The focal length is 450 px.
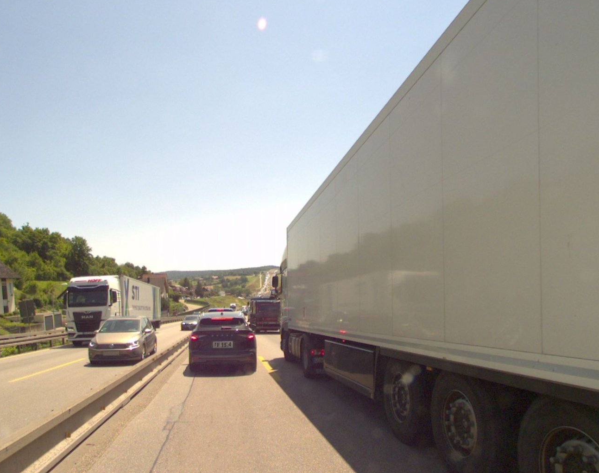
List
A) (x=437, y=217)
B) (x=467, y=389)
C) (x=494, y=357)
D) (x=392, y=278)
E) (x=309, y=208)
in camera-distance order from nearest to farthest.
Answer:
(x=494, y=357)
(x=467, y=389)
(x=437, y=217)
(x=392, y=278)
(x=309, y=208)

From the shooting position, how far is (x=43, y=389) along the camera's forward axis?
8.40m

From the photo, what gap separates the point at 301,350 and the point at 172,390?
321cm

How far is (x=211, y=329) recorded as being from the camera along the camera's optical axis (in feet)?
35.6

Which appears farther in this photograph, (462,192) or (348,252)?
(348,252)

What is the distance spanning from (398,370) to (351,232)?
7.83ft

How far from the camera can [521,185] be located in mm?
3423

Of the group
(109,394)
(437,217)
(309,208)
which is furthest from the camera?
(309,208)

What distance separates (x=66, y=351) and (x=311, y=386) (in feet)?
48.2

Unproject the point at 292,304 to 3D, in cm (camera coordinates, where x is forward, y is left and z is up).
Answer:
(1225, 24, -182)

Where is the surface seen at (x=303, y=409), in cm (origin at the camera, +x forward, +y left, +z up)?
(685, -7, -267)

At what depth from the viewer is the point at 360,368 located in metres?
6.59

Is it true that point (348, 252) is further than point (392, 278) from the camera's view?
Yes

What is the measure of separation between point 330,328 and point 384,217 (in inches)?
119

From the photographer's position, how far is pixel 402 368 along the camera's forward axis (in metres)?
5.26

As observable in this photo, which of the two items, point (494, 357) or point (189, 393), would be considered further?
point (189, 393)

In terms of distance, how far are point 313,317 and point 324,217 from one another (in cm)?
216

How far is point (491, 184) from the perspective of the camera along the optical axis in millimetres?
3741

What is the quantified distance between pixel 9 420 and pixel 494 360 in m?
6.20

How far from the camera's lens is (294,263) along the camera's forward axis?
11.9 m

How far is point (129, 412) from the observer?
21.3 ft

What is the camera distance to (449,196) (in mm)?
4326

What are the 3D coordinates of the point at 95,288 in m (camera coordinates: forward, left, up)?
(22.93, 11.12, -2.66)
